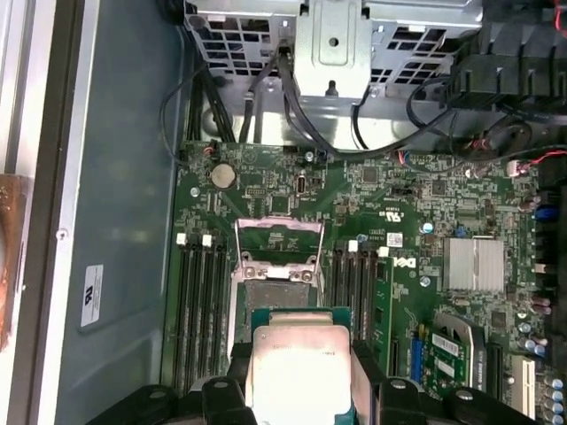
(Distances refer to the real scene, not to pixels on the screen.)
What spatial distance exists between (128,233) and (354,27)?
0.192 meters

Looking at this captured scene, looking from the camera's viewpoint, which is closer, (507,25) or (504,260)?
(507,25)

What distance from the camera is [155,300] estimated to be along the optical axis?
27.0 centimetres

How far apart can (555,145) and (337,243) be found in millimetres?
180

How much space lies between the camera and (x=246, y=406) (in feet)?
0.313

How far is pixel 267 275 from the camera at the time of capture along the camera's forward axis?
0.284 m

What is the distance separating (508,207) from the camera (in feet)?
0.956

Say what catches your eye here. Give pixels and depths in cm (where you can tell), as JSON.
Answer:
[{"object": "cpu cover", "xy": [276, 223]}, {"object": "finned heatsink", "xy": [475, 263], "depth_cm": 27.8}]

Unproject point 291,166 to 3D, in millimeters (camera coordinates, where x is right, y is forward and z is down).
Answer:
(9, 297, -41)

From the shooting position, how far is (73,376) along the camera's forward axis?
167 millimetres

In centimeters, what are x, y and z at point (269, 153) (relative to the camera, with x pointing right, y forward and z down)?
(-1.0, 29.8, -5.3)

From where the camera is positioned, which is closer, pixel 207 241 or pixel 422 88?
pixel 207 241

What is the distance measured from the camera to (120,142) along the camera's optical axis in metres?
0.198

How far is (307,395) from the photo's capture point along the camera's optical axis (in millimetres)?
148

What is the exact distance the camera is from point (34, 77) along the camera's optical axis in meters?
0.328

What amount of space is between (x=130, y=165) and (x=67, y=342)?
104 mm

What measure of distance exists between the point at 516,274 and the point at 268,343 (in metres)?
0.242

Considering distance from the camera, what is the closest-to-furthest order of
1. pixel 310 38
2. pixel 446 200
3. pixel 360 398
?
pixel 360 398
pixel 310 38
pixel 446 200
